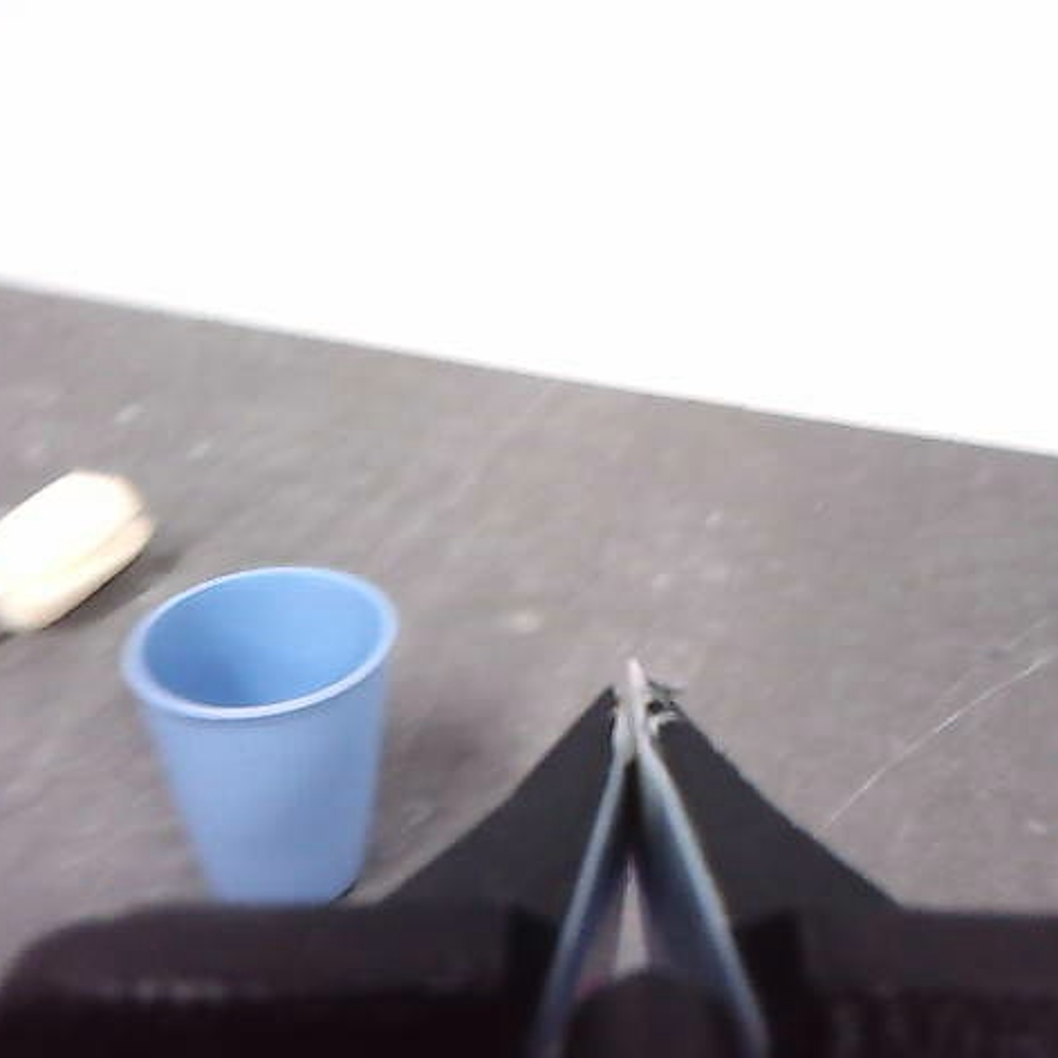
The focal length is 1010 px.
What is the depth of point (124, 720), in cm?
44.3
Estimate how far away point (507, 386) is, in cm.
79.1
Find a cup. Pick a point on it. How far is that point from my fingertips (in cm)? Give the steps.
Where the fingertips would meet: pixel (633, 712), depth ≈ 13.4 cm
Cup: pixel (254, 671), depth ≈ 35.8 cm
Forward = object depth − fingertip depth = 35.8 − 13.4 = 22.4 cm
Right of the fingertips ≈ -13.4 cm
Down from the fingertips ≈ 2.9 cm
Total distance = √(forward² + right² + down²) = √(22.4² + (-13.4)² + 2.9²) = 26.3 cm
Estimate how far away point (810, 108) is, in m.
0.677
